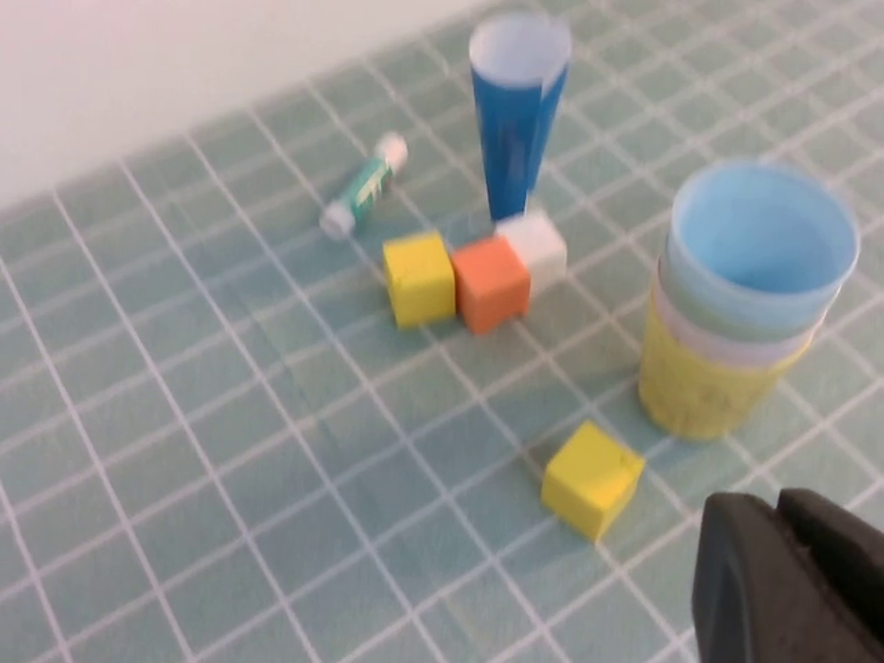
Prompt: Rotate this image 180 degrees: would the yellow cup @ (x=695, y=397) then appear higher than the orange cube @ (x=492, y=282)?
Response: yes

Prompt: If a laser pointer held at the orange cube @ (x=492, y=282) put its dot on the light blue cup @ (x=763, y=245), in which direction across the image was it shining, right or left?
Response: right

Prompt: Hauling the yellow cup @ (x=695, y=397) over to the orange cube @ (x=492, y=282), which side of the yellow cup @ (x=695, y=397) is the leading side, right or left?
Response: left

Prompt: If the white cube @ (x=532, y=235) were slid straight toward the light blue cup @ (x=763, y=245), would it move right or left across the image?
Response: right

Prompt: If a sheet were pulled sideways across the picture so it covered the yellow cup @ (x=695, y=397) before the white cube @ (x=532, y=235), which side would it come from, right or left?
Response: right

